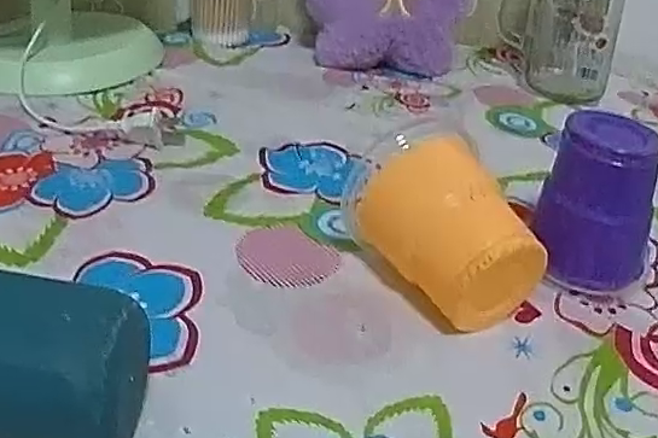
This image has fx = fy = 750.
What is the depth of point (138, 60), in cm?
59.0
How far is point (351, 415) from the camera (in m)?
0.28
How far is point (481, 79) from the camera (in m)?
0.63
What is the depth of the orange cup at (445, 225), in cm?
33.9
